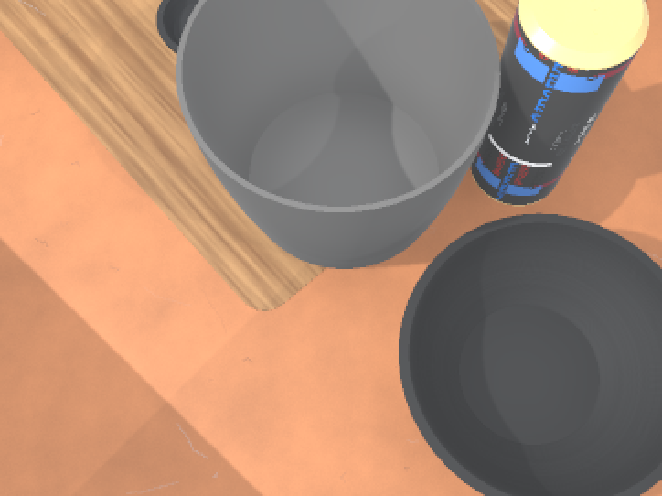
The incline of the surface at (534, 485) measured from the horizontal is 56°.
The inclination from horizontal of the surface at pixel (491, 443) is 41°.
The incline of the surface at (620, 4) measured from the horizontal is 0°.
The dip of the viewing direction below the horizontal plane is 68°.
